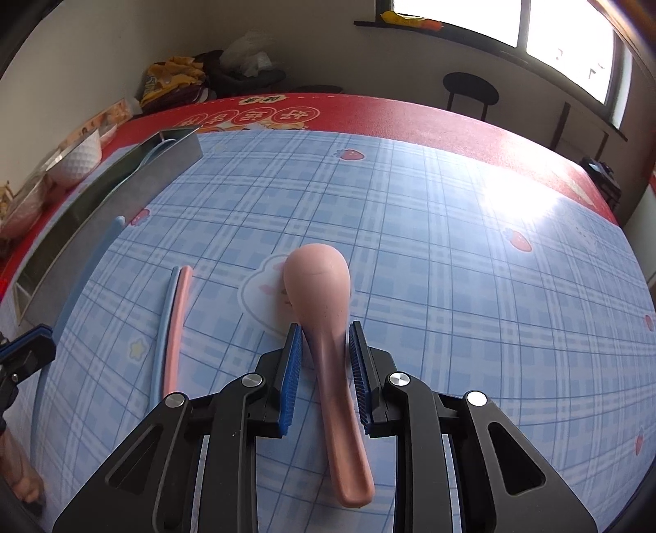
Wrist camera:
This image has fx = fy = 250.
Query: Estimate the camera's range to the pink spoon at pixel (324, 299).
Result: 0.123 metres.
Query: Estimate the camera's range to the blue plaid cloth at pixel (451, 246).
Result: 0.164 metres.
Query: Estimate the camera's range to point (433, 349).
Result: 0.122 metres.
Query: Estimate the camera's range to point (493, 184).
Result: 0.214 metres.
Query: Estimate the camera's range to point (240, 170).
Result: 0.231 metres.
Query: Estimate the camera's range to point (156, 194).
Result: 0.217 metres.
